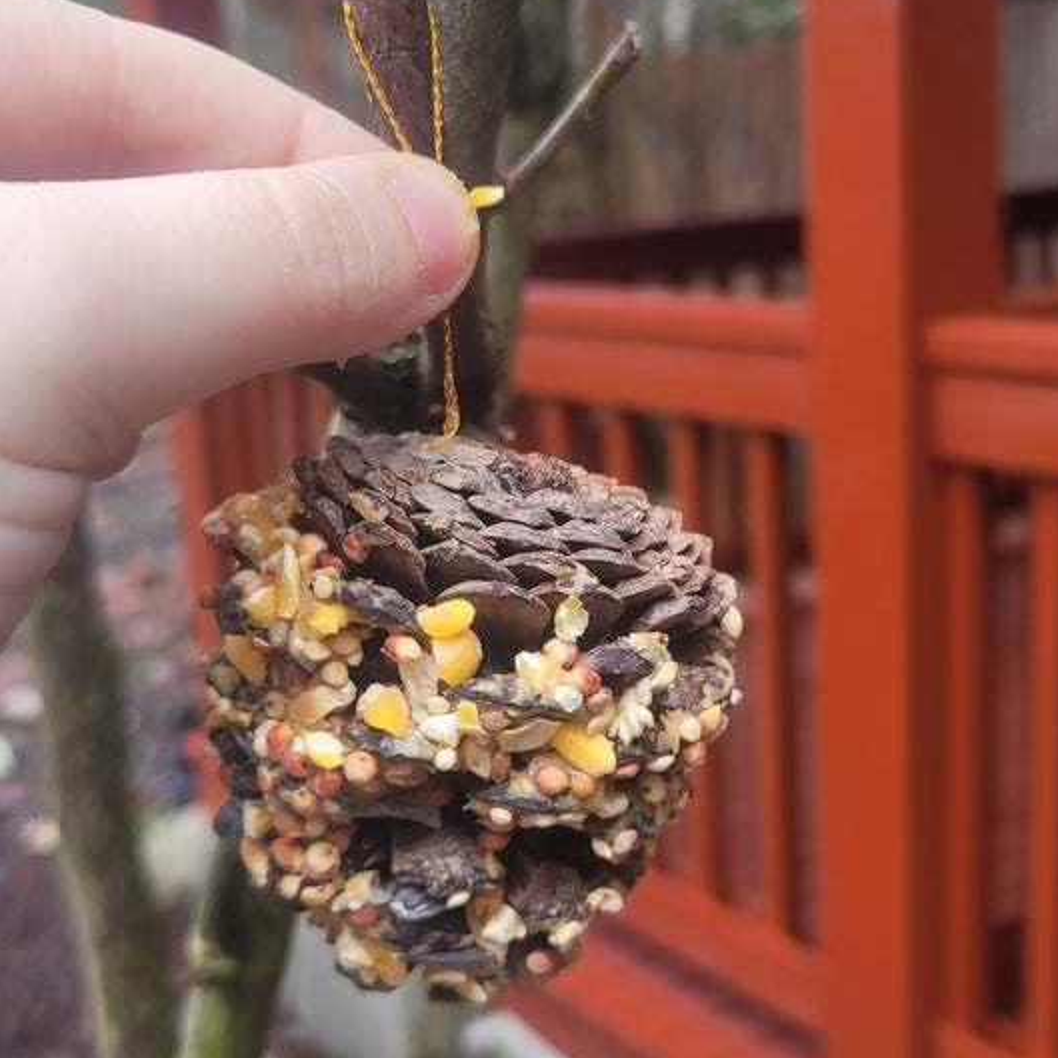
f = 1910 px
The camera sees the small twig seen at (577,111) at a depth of 25.4 centimeters.
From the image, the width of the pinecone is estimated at 7.0 centimeters.
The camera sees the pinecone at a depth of 24.5 centimeters.
